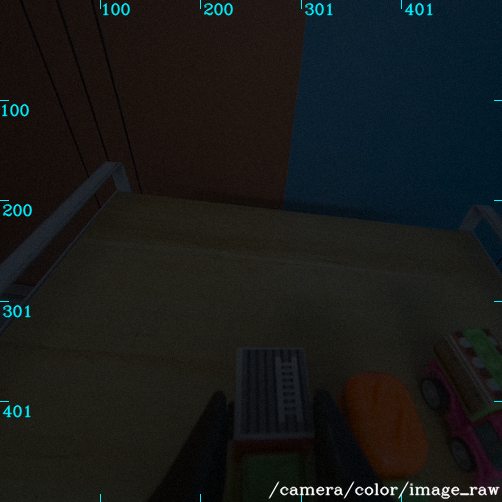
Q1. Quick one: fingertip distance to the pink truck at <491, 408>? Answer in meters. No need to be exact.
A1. around 0.08m

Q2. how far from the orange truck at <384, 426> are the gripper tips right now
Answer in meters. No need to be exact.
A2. around 0.04m

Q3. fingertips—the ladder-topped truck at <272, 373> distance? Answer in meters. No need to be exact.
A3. around 0.01m

